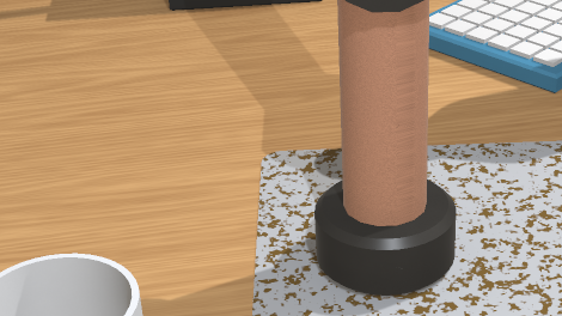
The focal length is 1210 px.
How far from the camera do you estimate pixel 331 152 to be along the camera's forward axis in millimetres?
743

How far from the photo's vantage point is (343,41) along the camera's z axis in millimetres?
568

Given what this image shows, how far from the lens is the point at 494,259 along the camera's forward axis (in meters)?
0.637

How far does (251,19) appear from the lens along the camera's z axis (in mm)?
923

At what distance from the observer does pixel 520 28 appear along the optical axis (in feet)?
2.776

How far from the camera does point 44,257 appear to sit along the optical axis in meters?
0.514

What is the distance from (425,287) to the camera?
2.029ft

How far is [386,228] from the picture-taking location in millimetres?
605
